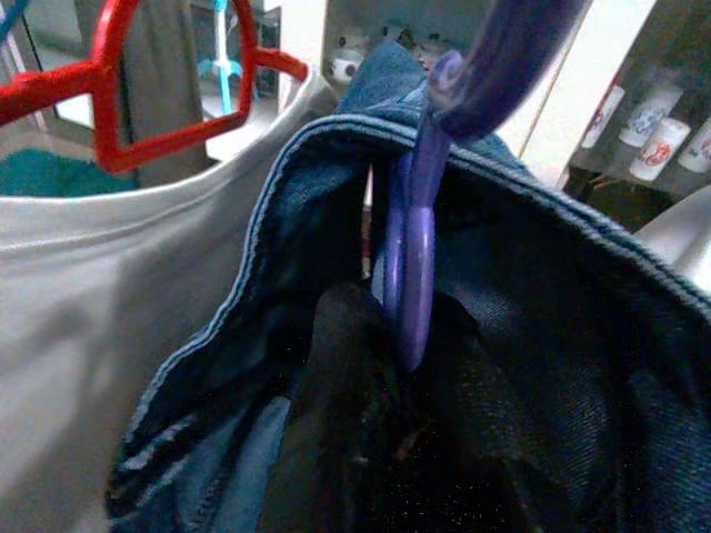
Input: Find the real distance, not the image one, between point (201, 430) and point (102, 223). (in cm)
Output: 7.8 cm
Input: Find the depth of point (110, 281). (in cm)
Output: 16.3 cm
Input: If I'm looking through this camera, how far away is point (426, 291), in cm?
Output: 6.7 cm
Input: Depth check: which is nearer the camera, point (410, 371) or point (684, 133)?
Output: point (410, 371)
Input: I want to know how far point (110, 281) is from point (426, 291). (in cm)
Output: 13.9 cm
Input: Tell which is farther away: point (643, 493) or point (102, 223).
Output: point (102, 223)
